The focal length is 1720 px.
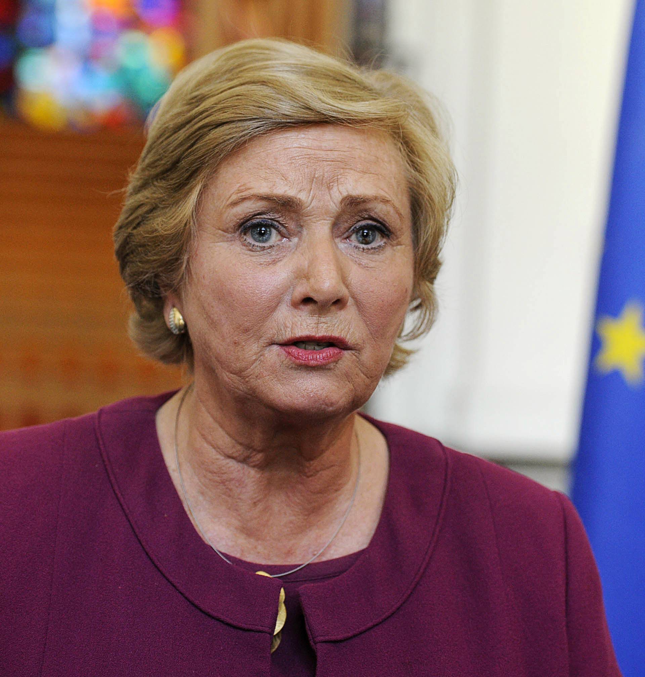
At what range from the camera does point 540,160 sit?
34.2 feet

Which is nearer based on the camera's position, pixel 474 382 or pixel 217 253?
pixel 217 253

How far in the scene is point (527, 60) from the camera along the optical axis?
1036cm

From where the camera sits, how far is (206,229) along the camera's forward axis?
3068 millimetres

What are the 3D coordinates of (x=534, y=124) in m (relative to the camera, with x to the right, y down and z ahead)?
(1.29, -1.30, 10.45)

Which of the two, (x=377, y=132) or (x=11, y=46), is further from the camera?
(x=11, y=46)

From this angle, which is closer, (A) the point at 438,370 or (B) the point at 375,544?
(B) the point at 375,544

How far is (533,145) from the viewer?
34.3 ft

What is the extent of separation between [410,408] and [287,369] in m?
8.12

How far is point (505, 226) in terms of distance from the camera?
34.7 ft

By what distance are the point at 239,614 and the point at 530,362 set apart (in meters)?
8.07

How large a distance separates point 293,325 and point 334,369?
4.3 inches

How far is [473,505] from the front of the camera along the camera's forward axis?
3.39 m

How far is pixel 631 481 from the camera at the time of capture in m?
4.73

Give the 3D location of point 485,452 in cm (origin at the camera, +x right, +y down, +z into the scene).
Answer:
(103, 72, 1090)

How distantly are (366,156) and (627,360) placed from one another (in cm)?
198

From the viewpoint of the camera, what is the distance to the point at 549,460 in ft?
35.5

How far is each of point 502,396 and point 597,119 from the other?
184cm

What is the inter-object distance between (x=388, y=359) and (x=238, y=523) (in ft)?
1.35

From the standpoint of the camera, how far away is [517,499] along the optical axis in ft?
11.3

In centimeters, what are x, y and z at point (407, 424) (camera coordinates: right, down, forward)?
(55, 55, 1101)
